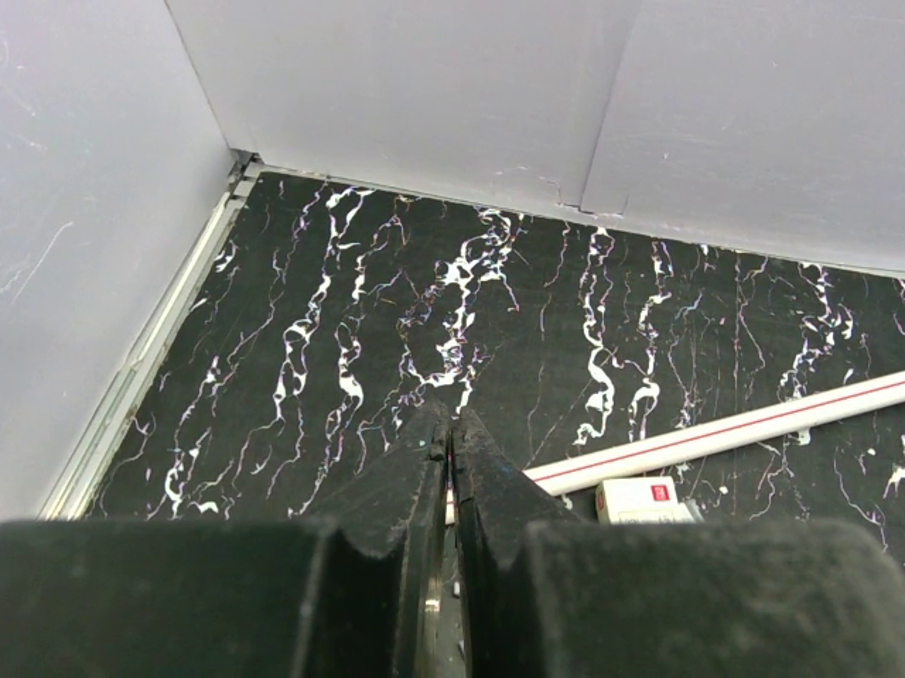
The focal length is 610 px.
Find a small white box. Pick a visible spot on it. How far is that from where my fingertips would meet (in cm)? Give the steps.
Where the fingertips would meet: at (447, 418), depth ≈ 14.9 cm
Small white box: at (637, 500), depth ≈ 45.0 cm
Ahead = object depth − fingertip depth = 45.0 − 14.9 = 30.1 cm
Right of the fingertips ≈ 13.5 cm
Down from the fingertips ≈ 9.7 cm
Straight-line distance = √(ahead² + right² + down²) = √(30.1² + 13.5² + 9.7²) = 34.4 cm
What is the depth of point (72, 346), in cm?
52.4
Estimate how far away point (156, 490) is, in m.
0.492
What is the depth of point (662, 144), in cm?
54.7
